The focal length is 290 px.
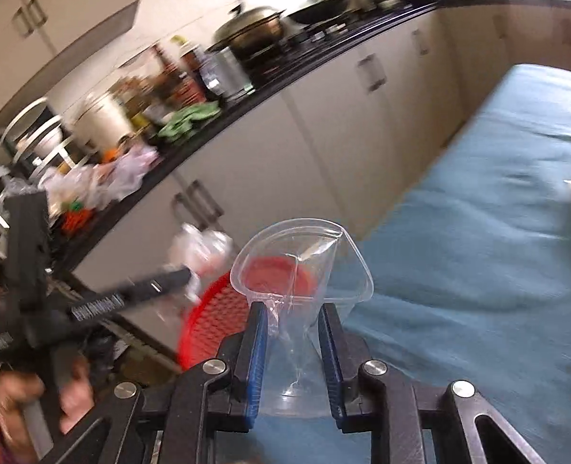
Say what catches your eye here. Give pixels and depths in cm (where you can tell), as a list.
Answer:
- red basket (219, 316): 43.7 cm
- bag (200, 247)
- cluttered black counter (211, 127): 71.7 cm
- clear plastic cup (302, 261)
- blue-covered table (510, 239): 18.0 cm

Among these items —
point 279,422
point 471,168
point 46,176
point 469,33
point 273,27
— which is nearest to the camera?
point 279,422

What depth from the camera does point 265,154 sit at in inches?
32.72

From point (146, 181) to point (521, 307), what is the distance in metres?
0.745

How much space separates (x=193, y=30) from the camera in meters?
1.020

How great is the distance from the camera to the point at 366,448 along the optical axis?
0.136 meters

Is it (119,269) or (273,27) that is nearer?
(119,269)

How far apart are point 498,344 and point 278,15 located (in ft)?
3.832

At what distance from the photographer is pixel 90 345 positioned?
0.718m

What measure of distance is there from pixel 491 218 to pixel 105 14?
1.092 meters

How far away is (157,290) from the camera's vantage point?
0.203 m

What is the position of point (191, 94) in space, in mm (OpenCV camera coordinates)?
(-298, -432, 816)

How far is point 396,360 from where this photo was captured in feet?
0.554

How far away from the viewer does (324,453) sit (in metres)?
0.144

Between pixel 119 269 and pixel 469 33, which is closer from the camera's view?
pixel 119 269

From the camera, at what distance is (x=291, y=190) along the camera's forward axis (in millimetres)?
925

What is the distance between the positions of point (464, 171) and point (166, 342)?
0.916 metres

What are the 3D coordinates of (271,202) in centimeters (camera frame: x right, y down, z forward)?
(-4.3, -9.0, 89.7)
